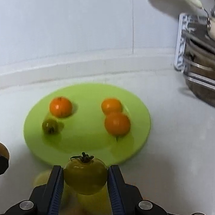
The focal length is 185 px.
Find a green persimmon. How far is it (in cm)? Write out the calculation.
Position in the image: (86, 176)
Endpoints: (68, 162), (103, 187)
Apparent size = sqrt((103 - 68)**2 + (187 - 162)**2) = 43 px
True size ~ 2.8 cm
Distance = focal length * true size / apparent size = 185 * 2.8 / 43 = 12.0 cm
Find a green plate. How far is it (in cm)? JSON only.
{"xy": [83, 142], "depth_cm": 29.7}
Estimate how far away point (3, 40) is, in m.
0.401
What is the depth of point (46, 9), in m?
0.366
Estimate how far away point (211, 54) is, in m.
0.283
